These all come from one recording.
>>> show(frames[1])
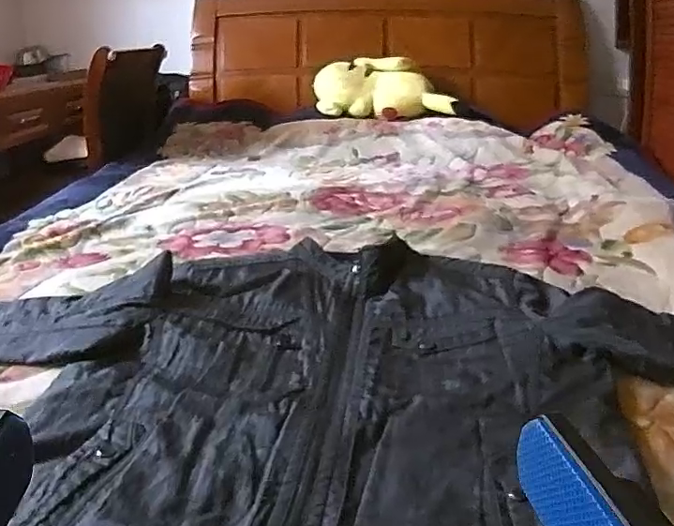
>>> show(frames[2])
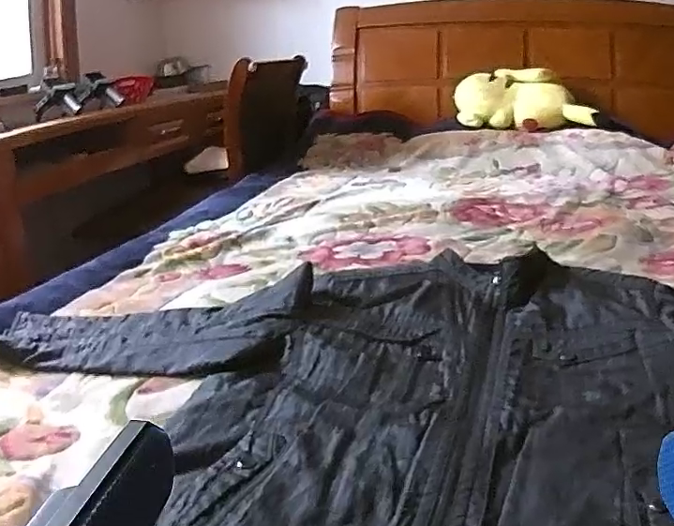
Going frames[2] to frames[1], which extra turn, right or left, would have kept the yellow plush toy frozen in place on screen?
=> Left.
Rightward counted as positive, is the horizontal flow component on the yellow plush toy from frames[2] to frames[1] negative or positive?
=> Negative.
